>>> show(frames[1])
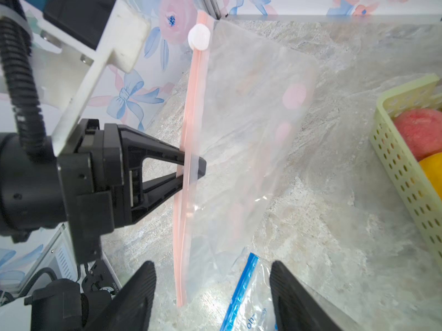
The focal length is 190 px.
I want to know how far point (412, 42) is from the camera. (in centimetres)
34.5cm.
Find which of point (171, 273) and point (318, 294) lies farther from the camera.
Point (171, 273).
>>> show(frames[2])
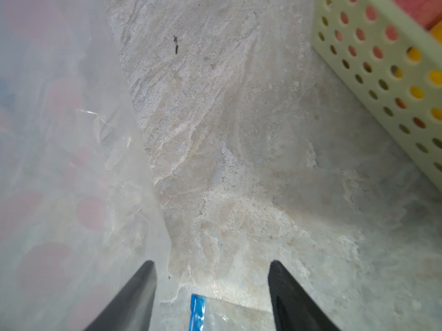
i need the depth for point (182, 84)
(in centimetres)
22.0cm.
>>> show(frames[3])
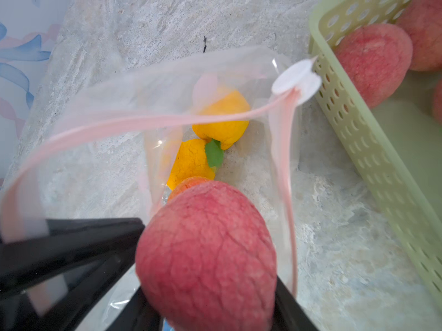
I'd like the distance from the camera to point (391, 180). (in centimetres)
14.4cm.
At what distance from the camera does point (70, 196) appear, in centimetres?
31.1cm.
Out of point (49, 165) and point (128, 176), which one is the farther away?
Point (49, 165).
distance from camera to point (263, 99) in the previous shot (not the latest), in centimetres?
19.0cm.
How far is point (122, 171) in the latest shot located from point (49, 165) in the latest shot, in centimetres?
17.5cm.
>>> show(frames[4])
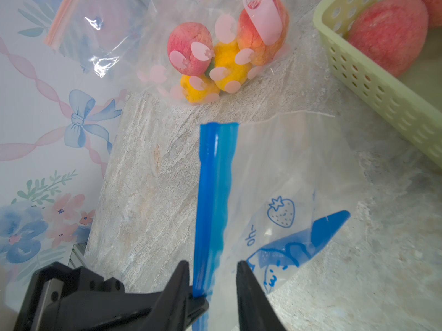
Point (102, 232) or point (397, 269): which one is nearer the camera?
Point (397, 269).
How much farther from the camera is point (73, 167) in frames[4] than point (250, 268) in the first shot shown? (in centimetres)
18.5cm.
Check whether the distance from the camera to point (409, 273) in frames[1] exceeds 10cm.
Yes.
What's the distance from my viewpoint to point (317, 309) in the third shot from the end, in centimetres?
6.4cm.
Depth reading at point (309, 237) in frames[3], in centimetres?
20.7cm.
